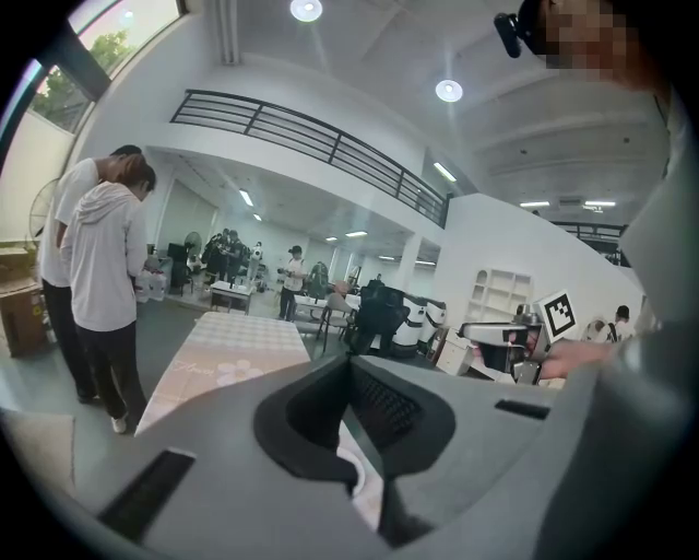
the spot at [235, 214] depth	4.547 m
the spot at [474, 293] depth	2.470 m
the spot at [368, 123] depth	2.733 m
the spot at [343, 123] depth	2.550 m
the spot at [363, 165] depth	2.871 m
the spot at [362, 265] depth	5.515 m
